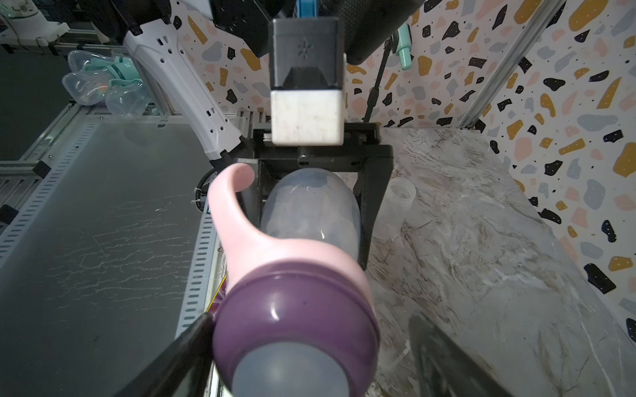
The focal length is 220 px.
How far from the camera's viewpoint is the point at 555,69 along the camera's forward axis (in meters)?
0.561

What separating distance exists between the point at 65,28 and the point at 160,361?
1.335 m

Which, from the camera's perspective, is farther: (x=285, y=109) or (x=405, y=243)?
(x=405, y=243)

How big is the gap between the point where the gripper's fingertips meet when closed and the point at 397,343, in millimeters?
386

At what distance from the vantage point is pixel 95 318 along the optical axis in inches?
14.82

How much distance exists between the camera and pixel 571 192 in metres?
0.539

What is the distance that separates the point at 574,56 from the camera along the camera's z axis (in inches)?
20.64

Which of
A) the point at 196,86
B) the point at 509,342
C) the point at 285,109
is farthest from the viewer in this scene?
the point at 509,342

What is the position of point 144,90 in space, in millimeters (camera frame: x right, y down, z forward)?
(-493, -291, 649)

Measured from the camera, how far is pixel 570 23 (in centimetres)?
52.9

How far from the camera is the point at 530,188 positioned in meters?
0.629

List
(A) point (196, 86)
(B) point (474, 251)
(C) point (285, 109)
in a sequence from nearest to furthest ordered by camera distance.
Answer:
(C) point (285, 109)
(A) point (196, 86)
(B) point (474, 251)

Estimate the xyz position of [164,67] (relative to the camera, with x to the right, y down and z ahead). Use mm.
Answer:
(-207, -167, 308)

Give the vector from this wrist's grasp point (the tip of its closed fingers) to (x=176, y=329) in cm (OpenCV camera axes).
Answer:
(-23.4, 15.9, 28.3)

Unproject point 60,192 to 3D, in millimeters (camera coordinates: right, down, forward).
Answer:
(-574, -11, 503)

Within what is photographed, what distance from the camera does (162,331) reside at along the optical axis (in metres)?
0.375

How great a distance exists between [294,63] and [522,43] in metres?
0.861

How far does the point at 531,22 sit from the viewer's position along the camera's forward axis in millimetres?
586

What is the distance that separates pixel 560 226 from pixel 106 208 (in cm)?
108.6

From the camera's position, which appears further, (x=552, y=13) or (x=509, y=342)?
(x=552, y=13)

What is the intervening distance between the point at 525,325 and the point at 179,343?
0.608 meters

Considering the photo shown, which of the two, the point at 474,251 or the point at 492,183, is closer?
the point at 474,251

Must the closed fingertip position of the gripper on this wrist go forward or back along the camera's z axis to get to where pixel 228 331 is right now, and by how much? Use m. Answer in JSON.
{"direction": "back", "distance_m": 0.026}

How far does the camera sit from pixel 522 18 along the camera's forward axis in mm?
584

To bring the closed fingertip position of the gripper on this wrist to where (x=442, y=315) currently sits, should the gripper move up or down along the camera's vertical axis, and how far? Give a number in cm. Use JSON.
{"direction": "down", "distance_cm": 16.2}

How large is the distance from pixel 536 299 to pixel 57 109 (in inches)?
51.99

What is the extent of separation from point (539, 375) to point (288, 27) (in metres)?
0.613
